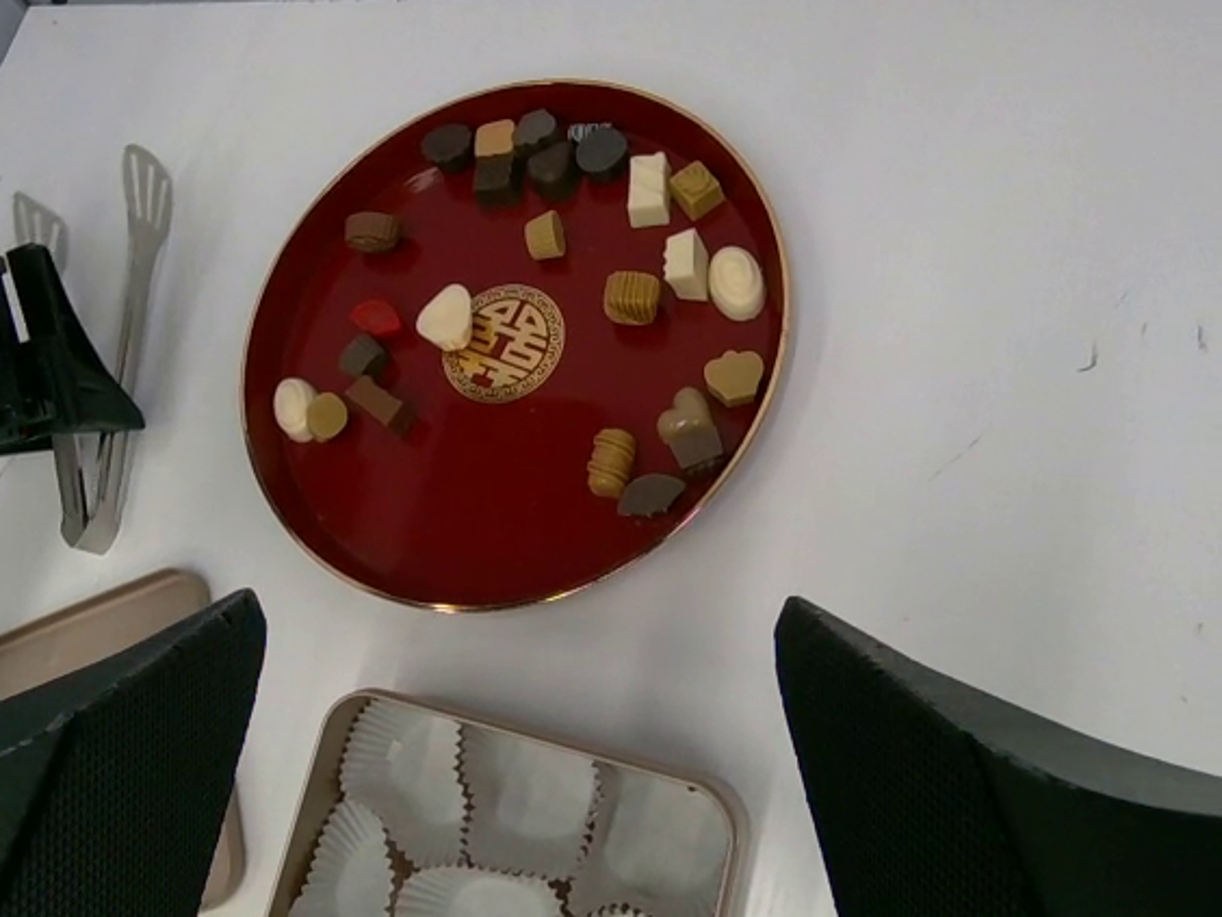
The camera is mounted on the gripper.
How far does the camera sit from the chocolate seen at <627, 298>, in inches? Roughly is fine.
It's about 16in away.
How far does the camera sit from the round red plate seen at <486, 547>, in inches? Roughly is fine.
It's about 17in away.
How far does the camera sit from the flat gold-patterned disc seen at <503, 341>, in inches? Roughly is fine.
It's about 18in away.
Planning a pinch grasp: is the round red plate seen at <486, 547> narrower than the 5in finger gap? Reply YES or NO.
NO.
